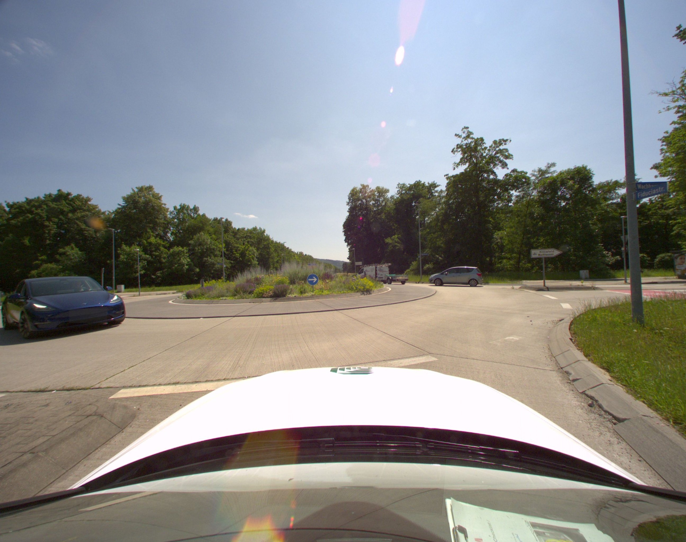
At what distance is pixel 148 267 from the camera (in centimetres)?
4198

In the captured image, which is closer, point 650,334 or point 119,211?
point 650,334

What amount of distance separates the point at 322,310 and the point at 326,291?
4.02m

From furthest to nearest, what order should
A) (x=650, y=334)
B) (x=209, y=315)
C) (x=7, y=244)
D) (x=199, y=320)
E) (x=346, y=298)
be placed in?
1. (x=7, y=244)
2. (x=346, y=298)
3. (x=209, y=315)
4. (x=199, y=320)
5. (x=650, y=334)

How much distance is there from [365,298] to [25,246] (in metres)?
57.1

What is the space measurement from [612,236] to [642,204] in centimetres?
565

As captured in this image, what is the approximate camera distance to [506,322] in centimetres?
670

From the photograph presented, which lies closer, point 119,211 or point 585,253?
point 585,253

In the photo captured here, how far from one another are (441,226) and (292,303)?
3139cm

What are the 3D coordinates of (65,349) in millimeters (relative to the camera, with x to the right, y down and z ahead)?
(-6016, 1681, 5464)

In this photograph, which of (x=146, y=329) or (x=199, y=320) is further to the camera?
(x=199, y=320)

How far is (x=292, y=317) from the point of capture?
321 inches

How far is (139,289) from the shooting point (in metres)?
36.7

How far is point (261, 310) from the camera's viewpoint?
9.37m

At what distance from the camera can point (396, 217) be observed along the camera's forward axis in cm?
5960

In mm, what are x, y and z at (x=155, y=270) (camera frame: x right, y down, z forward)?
(-33257, 90, 44403)

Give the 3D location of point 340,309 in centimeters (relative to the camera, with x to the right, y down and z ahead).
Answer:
(-27, 144, 928)

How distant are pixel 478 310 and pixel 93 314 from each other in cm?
1182

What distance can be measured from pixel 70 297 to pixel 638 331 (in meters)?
14.0

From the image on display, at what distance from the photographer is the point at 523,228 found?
32083 mm

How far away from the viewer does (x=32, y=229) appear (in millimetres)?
39485

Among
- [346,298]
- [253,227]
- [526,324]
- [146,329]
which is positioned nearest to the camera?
[526,324]

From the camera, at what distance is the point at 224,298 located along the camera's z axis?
1210 cm
